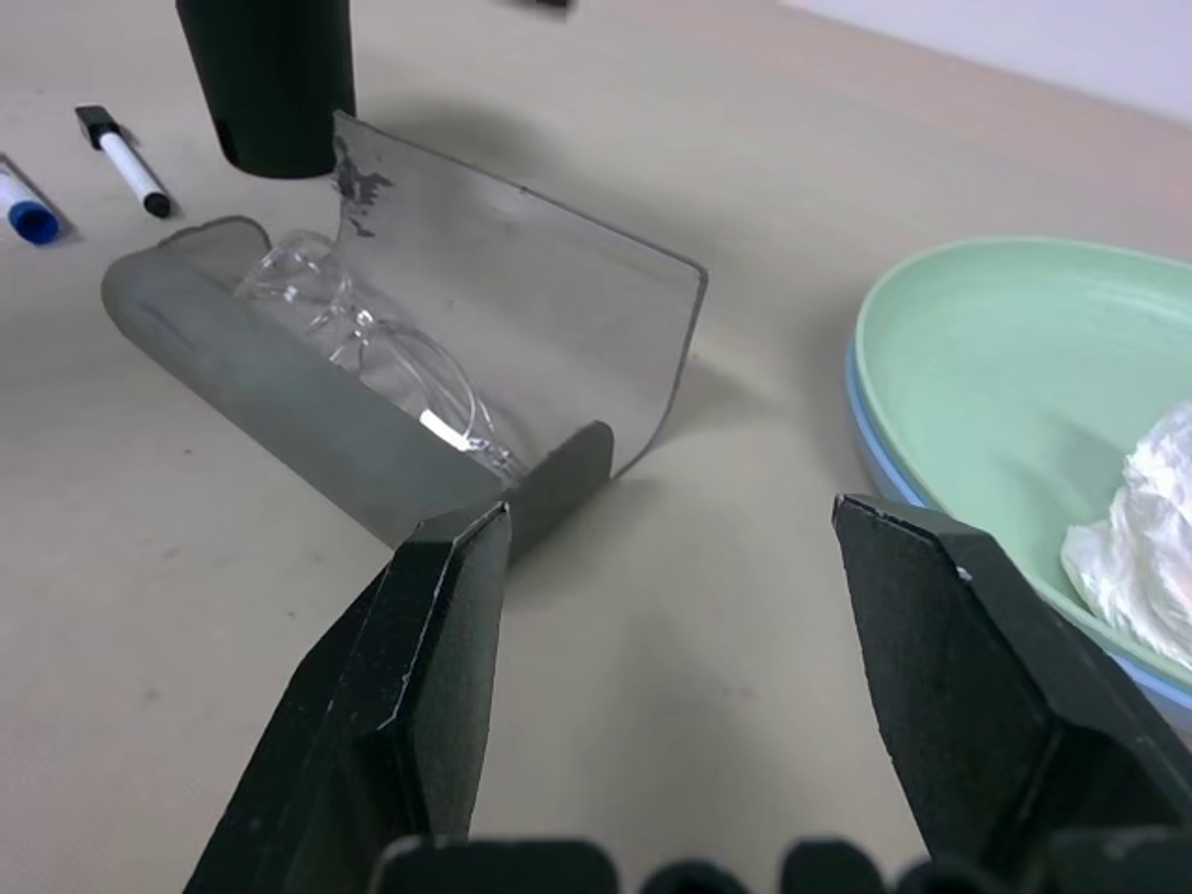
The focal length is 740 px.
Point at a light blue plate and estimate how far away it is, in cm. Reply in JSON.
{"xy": [866, 438], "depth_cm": 18.2}
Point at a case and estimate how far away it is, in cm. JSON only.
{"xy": [282, 399], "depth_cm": 17.0}
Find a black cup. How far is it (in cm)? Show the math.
Location: (270, 84)
Edge pixels: (203, 89), (354, 89)
Apparent size = 354 - 203 = 151 px
Real size ~ 5.5 cm
Depth = focal length * real size / apparent size = 740 * 5.5 / 151 = 27.0 cm
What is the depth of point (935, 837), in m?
0.075
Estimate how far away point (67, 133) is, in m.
0.305
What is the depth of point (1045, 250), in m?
0.253
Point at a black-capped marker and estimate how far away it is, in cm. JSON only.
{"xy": [129, 166], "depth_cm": 27.6}
